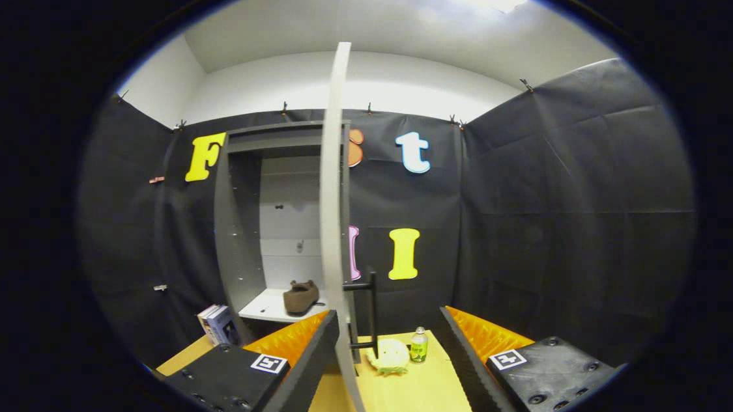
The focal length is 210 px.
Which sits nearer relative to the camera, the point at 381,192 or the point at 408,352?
the point at 408,352

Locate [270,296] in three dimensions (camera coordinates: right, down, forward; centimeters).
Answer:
(-36.8, 37.4, 67.3)

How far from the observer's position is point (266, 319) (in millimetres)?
491

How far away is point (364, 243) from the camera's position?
1025mm

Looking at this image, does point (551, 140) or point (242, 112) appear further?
point (242, 112)

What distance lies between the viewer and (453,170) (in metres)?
1.14

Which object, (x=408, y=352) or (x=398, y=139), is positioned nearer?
(x=408, y=352)

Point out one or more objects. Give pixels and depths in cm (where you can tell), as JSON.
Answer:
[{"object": "brown shoe", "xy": [301, 297], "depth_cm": 56.4}, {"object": "small green bottle", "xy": [419, 345], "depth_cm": 57.5}, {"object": "black bar handle", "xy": [372, 314]}, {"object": "pale yellow-green toy", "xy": [390, 357], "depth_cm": 55.1}, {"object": "grey shoe cabinet", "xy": [240, 239], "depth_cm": 60.9}, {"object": "table", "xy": [410, 401]}]

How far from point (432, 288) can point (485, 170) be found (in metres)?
0.79

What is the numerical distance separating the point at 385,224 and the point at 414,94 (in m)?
0.98

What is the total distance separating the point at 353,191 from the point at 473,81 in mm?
1395

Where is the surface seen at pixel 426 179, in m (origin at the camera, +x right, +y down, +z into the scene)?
(0.318, -0.164, 1.108)

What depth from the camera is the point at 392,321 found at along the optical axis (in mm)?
1002

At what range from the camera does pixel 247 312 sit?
0.51 meters

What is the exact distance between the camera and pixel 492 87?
50.36 inches

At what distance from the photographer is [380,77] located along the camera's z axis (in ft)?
3.83

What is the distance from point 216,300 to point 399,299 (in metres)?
0.96

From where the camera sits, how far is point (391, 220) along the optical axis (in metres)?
1.05
